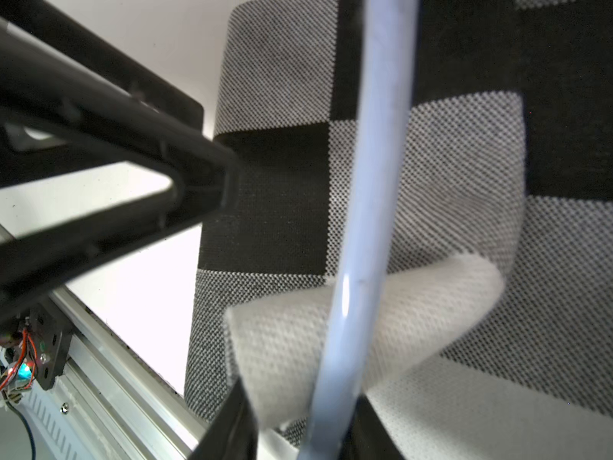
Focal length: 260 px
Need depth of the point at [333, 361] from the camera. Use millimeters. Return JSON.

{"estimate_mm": 72}

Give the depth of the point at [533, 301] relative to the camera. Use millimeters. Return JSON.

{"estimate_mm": 105}

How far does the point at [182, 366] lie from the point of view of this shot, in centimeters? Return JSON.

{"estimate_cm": 18.9}

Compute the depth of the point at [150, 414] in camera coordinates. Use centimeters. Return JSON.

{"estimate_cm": 20.1}

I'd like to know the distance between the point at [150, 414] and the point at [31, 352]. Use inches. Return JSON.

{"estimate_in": 6.6}

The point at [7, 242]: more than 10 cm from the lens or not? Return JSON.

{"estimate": false}

